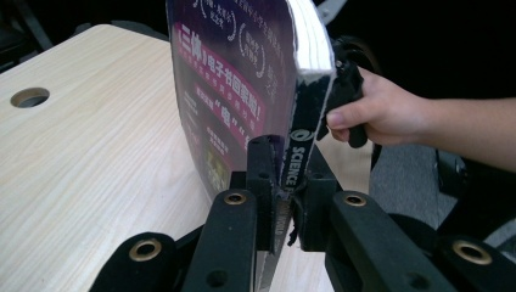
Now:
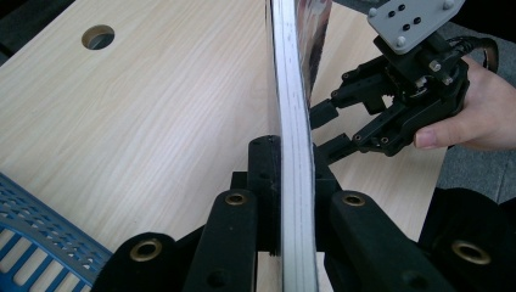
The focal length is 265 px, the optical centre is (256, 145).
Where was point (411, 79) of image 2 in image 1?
hidden
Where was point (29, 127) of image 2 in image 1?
out of view
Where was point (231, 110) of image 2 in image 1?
[168, 153]
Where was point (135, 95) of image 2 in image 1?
[65, 145]
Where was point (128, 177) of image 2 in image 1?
[43, 227]
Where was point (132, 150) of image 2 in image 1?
[52, 198]
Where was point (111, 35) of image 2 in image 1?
[46, 97]
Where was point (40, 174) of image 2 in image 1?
out of view
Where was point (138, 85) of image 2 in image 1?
[69, 137]
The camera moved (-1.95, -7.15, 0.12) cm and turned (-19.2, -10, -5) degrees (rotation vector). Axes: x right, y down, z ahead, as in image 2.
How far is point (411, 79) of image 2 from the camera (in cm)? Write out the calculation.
Match in image 1: hidden, so can't triangulate
Estimated depth ~ 20.7 cm
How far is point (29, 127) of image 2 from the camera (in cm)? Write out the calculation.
Match in image 1: out of view, so can't triangulate
Estimated depth ~ 34.7 cm
